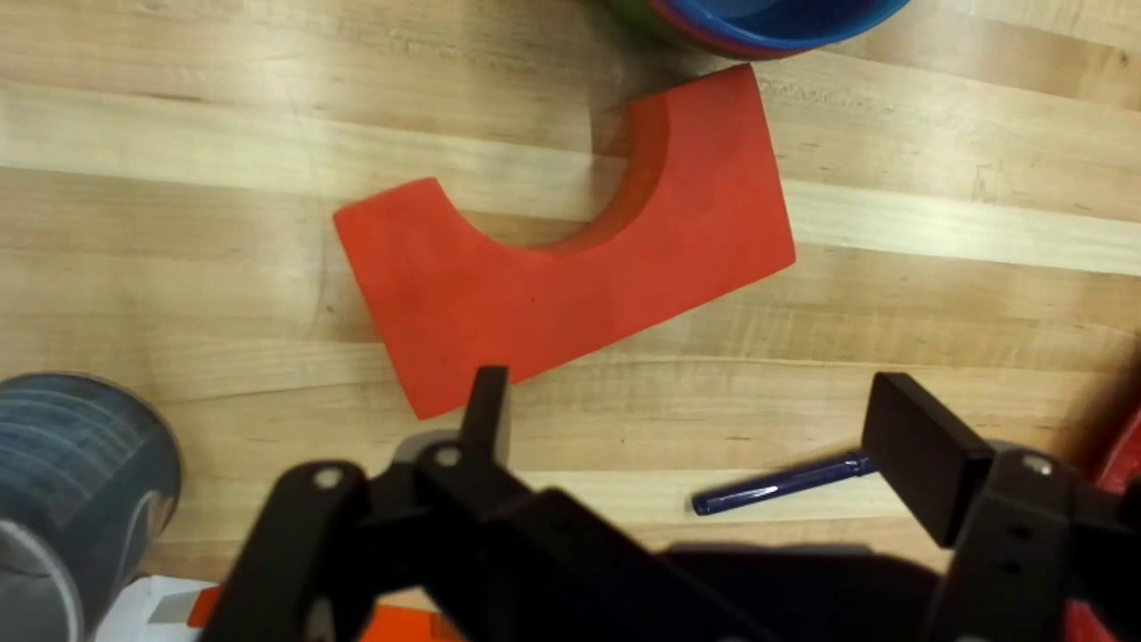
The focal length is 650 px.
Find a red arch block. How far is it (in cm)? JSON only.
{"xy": [570, 299], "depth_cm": 22.1}
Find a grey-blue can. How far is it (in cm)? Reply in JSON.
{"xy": [81, 473], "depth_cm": 17.9}
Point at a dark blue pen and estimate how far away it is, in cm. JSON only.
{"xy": [775, 483], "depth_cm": 30.3}
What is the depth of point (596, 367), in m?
0.27
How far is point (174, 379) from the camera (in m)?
0.23
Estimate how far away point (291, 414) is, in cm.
24.2
